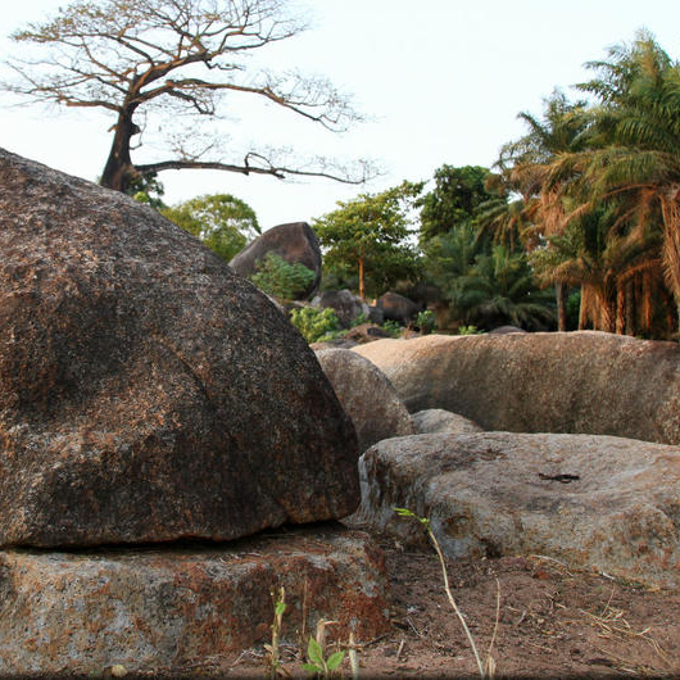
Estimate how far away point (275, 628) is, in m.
1.81
